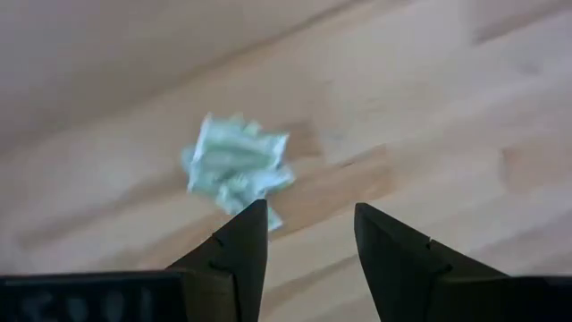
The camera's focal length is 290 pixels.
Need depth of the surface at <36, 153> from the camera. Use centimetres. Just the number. 19.4
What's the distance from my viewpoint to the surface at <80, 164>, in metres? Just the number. 0.200
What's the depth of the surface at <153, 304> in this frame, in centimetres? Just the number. 3.6
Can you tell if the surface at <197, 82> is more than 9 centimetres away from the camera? Yes.
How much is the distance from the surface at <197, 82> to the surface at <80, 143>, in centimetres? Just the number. 9.1
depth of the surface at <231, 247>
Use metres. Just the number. 0.069
